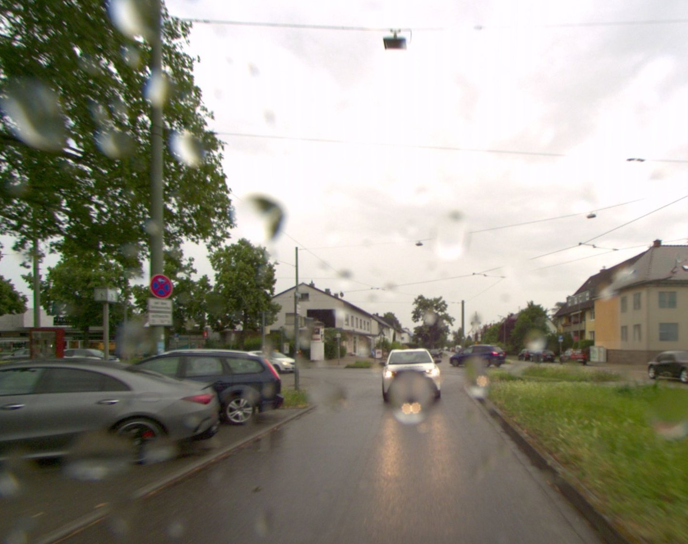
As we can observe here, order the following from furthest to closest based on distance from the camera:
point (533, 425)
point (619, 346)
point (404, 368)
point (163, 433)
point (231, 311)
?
point (231, 311) → point (619, 346) → point (404, 368) → point (533, 425) → point (163, 433)

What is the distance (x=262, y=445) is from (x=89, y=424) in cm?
279

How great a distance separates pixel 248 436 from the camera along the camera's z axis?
8524 millimetres

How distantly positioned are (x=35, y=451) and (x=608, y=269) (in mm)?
71006

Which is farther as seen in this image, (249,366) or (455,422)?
(249,366)

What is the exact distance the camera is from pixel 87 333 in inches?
2010

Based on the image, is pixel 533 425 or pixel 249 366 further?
pixel 249 366

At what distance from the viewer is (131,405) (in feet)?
20.5

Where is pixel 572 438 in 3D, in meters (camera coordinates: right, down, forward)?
(2.87, 2.05, 4.80)

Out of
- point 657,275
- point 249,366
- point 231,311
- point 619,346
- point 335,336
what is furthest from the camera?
point 335,336

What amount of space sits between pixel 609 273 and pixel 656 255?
81.0 ft

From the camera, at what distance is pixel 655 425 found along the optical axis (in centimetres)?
587

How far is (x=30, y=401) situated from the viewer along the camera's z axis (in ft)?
19.9

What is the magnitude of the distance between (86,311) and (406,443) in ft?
164

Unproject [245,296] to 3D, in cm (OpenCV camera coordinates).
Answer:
(-912, 269, 4505)

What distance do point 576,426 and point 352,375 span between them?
62.7 feet

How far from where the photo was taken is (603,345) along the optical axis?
39.2 meters

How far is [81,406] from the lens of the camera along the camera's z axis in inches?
242

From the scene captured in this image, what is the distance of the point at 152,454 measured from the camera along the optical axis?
6.08 meters

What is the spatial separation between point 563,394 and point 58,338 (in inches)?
780

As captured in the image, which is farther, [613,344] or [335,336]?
[335,336]

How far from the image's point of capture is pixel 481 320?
4890 centimetres

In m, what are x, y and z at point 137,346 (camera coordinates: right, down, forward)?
(-23.74, 9.23, 55.90)
